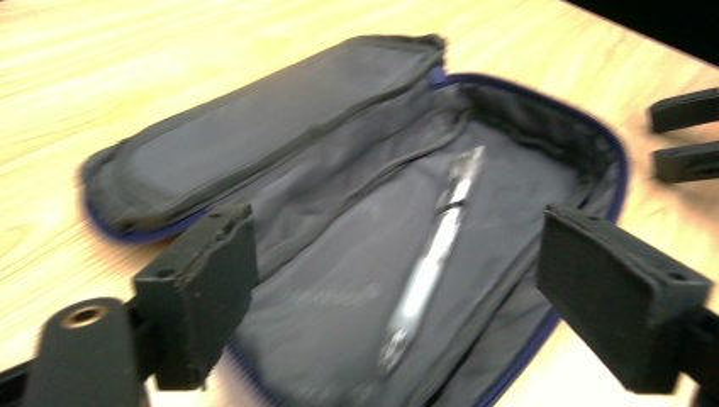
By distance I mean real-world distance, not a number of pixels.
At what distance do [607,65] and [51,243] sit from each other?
0.433 meters

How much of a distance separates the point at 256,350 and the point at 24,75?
0.840 ft

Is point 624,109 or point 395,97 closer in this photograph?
point 395,97

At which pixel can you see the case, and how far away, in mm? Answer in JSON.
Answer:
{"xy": [256, 138], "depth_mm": 196}

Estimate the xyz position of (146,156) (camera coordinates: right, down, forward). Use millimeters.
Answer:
(-113, -25, 194)

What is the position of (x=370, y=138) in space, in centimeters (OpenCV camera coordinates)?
(0.6, -3.7, 21.0)

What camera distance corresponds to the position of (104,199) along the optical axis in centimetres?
17.4

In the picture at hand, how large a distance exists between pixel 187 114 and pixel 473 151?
0.179 meters

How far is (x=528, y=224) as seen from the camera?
0.198m

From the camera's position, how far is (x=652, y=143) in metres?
0.271

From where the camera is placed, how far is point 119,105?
0.240 metres

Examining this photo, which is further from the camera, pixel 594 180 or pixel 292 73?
pixel 292 73

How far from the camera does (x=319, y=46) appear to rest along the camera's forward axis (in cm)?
30.5

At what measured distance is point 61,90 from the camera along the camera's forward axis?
24.3 cm

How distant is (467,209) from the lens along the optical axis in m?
0.205

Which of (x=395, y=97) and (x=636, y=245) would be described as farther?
(x=395, y=97)

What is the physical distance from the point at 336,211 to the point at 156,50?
0.680 ft

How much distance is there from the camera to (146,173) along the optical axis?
183 mm
